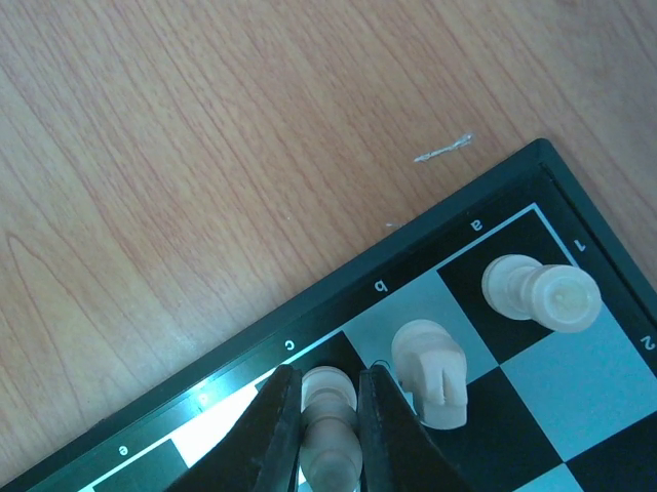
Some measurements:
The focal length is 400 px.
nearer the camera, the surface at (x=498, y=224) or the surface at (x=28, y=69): surface at (x=498, y=224)
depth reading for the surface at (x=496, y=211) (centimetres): 11.1
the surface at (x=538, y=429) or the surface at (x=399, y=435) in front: surface at (x=399, y=435)
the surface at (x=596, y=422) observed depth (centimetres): 10.8
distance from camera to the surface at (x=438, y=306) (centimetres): 11.3
